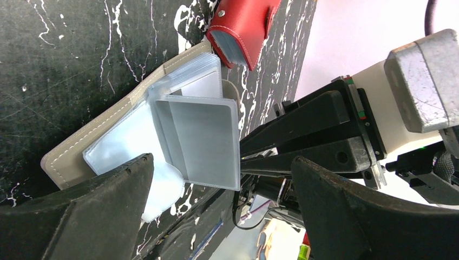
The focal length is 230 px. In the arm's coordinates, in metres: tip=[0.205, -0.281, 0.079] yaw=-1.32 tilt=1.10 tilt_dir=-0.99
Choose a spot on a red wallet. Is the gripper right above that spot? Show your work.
Red wallet: at (241, 23)
Going straight down, the gripper lands at: (154, 136)
Gap right in the picture ≈ 0.100 m
Gap up in the picture ≈ 0.065 m
Picture right, in the arm's axes = (cos(yaw), sin(yaw)) = (cos(-1.32), sin(-1.32)) = (0.248, -0.969)
Picture up, in the arm's axes = (-sin(yaw), cos(yaw)) = (0.969, 0.248)
Move = gap right * picture right + gap up * picture up = 0.100 * (0.248, -0.969) + 0.065 * (0.969, 0.248) = (0.088, -0.081) m
New position = tip + move = (0.205, -0.281) + (0.088, -0.081) = (0.293, -0.362) m
Length of the move = sqrt(0.088^2 + (-0.081)^2) = 0.120 m
Lined up (within 0.02 m)? 0.120 >= 0.02, so no
